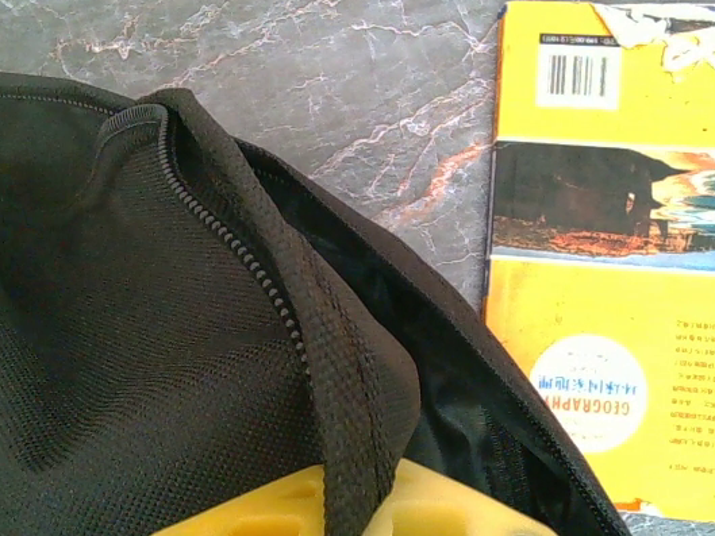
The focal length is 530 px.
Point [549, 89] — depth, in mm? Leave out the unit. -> 247
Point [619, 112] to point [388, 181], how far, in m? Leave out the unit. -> 0.108
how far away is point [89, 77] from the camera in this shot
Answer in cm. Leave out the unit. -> 25.0
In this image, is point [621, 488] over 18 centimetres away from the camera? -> yes
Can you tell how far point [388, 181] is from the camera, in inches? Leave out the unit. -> 9.6
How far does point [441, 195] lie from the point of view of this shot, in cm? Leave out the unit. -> 24.4
